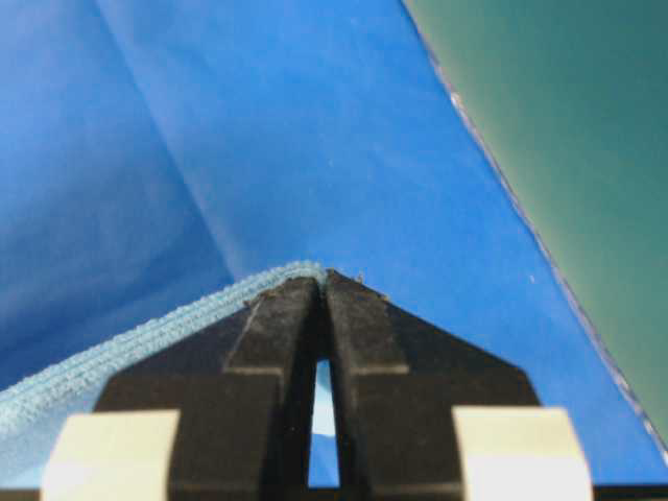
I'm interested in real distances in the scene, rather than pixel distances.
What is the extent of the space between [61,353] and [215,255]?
8.4 centimetres

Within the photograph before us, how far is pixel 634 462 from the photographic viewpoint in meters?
0.33

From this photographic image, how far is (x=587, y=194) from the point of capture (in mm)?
368

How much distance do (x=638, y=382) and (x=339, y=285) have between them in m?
0.26

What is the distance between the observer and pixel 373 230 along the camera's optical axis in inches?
13.74

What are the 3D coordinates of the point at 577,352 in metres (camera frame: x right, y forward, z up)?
(0.126, 0.345, -0.047)

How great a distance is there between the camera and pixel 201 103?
1.161ft

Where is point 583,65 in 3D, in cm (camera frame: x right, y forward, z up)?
(14.4, 38.5, 11.1)

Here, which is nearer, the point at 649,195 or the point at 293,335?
the point at 293,335

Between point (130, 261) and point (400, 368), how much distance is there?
0.26 m

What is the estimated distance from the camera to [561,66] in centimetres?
38.2

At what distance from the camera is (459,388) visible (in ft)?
0.27

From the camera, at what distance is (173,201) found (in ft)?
1.11

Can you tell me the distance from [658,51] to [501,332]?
0.20m

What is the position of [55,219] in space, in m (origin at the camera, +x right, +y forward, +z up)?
(-0.133, 0.330, 0.020)

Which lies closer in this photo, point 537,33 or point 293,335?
point 293,335

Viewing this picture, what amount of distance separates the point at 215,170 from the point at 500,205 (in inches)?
5.94

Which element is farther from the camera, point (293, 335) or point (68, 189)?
point (68, 189)

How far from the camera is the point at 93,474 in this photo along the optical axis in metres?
0.07

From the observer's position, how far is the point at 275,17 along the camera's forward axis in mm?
374

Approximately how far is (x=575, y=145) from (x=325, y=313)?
28.3 cm
